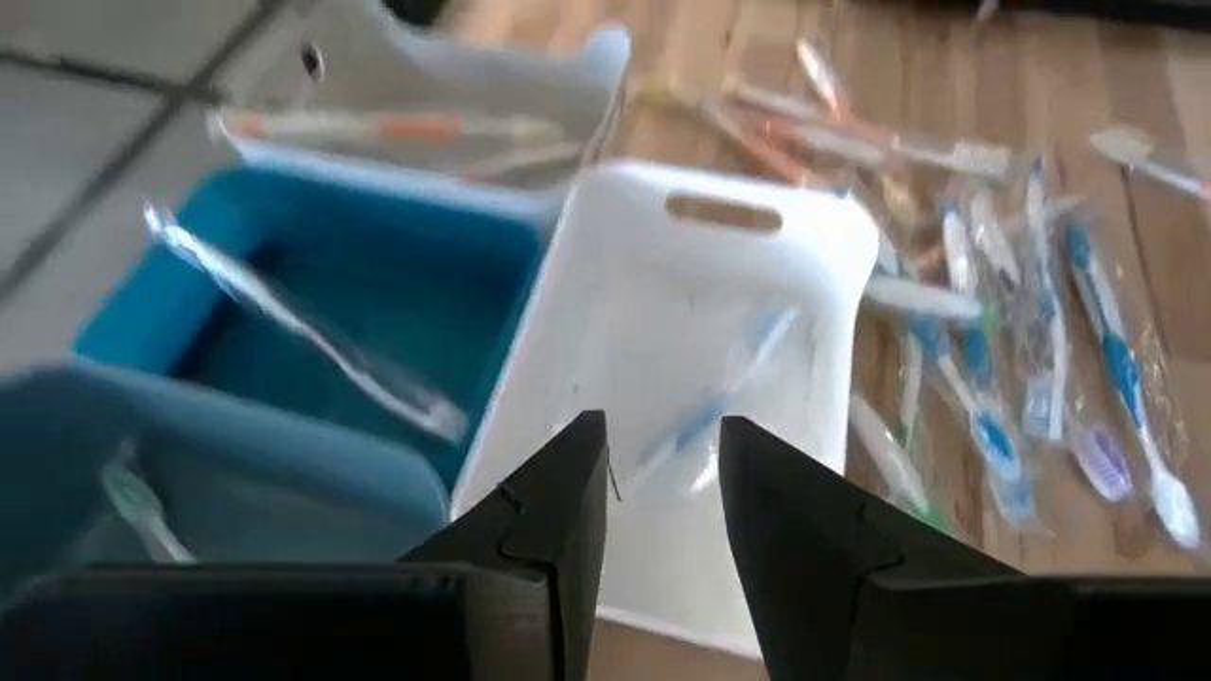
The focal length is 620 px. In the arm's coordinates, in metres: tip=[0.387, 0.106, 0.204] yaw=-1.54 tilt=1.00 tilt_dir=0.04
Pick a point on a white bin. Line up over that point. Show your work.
White bin: at (625, 360)
Going straight down, the gripper lands at: (648, 654)
Offset right in the picture ≈ -0.007 m
Offset up in the picture ≈ 0.138 m
Picture right, in the arm's axes = (cos(yaw), sin(yaw)) = (cos(-1.54), sin(-1.54)) = (0.031, -1.000)
Picture up, in the arm's axes = (-sin(yaw), cos(yaw)) = (1.000, 0.031)
Move = offset right × picture right + offset up × picture up = -0.007 × (0.031, -1.000) + 0.138 × (1.000, 0.031) = (0.138, 0.011) m
New position = tip + move = (0.387, 0.106) + (0.138, 0.011) = (0.525, 0.117) m
Length of the move = √(0.138² + 0.011²) = 0.138 m
Lined up already (within 0.02 m)? 0.138 ≥ 0.02, so no
